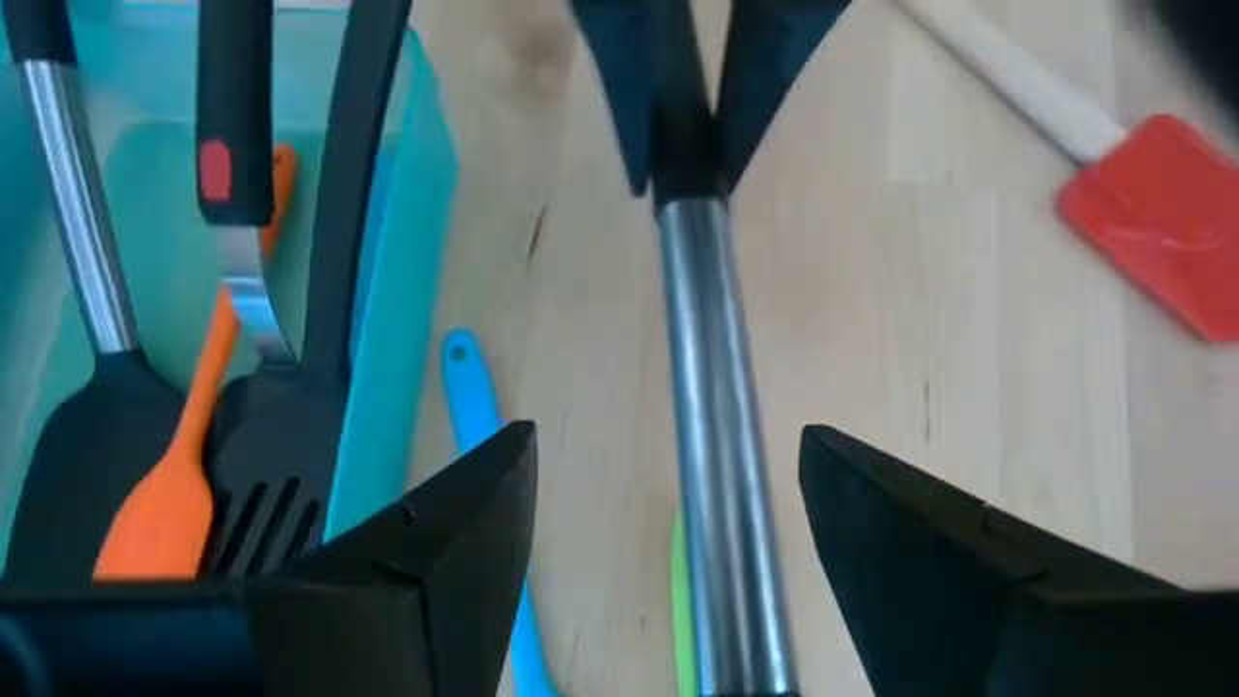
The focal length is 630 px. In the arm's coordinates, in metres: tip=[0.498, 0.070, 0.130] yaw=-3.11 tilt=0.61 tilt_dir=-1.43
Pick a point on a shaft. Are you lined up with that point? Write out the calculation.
Shaft: pixel (715, 446)
Going straight down, the gripper lands at: (676, 459)
Error right in the image ≈ 0.008 m
Error up in the image ≈ 0.003 m
Image right, in the arm's axes = (cos(yaw), sin(yaw)) = (cos(-3.11), sin(-3.11)) = (-1.000, -0.032)
Image up, in the arm's axes = (-sin(yaw), cos(yaw)) = (0.032, -1.000)
Move = error right × image right + error up × image up = 0.008 × (-1.000, -0.032) + 0.003 × (0.032, -1.000) = (-0.008, -0.003) m
Goal = tip + move = (0.498, 0.070) + (-0.008, -0.003) = (0.490, 0.067) m
Length of the move = √((-0.008)² + (-0.003)²) = 0.009 m
Lined up (within 0.02 m)? 0.009 < 0.02, so yes
